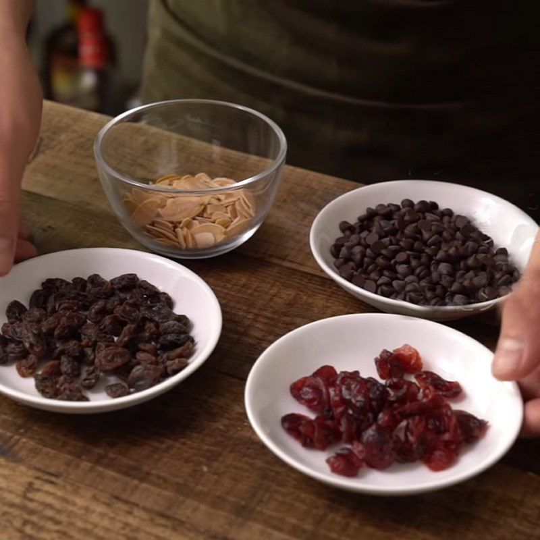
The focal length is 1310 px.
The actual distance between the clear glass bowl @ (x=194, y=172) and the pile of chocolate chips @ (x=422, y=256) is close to 159 mm.
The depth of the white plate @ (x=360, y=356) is 609 mm.
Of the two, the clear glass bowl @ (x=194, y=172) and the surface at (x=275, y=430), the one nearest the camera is the surface at (x=275, y=430).
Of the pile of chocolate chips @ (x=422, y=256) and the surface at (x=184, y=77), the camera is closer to the pile of chocolate chips @ (x=422, y=256).
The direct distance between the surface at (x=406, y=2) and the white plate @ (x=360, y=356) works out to 225 mm.
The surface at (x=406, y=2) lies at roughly 727 mm from the camera.
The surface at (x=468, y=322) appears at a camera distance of 644 mm.
